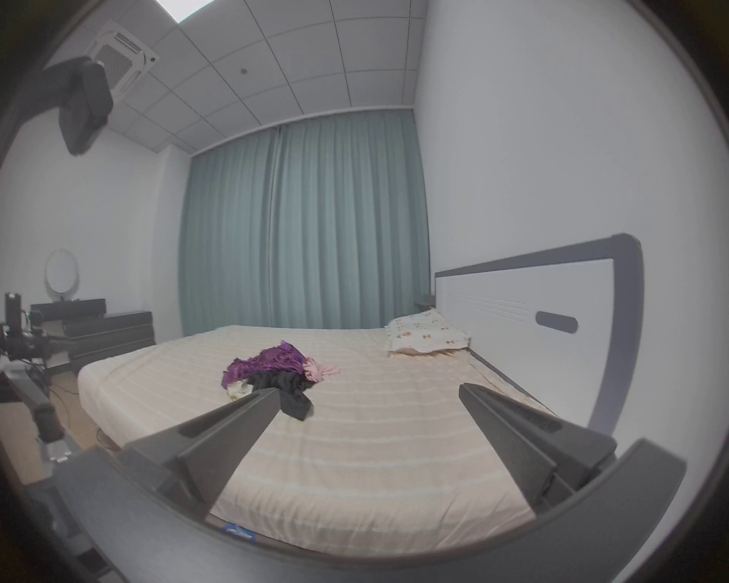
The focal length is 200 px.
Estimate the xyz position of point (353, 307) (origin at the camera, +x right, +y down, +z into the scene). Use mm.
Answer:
(-105, 158, 2002)

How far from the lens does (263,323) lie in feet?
6.873

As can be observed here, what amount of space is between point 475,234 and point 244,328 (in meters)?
1.959

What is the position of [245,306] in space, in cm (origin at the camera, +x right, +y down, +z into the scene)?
(-140.3, 17.4, 211.5)

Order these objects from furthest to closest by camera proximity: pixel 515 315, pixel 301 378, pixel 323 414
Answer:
pixel 301 378 → pixel 515 315 → pixel 323 414

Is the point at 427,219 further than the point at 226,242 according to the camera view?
No

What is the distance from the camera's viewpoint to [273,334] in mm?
1455

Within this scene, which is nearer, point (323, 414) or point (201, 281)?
point (323, 414)

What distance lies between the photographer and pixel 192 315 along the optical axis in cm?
222.1

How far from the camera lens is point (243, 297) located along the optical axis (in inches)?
83.15

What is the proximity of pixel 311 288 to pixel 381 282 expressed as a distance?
0.726 m

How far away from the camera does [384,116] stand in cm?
186.6

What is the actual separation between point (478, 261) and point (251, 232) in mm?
2279

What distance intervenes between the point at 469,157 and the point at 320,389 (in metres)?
1.304

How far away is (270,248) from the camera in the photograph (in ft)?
6.697

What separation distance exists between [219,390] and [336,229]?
1.738 m

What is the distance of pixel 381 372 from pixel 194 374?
0.852 metres

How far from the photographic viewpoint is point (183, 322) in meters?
2.250

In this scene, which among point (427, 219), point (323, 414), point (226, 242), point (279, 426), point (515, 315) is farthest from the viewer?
point (226, 242)

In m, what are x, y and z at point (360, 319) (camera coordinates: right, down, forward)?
(-0.035, 0.282, 2.001)

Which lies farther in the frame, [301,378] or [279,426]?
[301,378]

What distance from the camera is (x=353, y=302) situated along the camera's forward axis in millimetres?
2000

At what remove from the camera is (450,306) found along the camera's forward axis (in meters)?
1.225
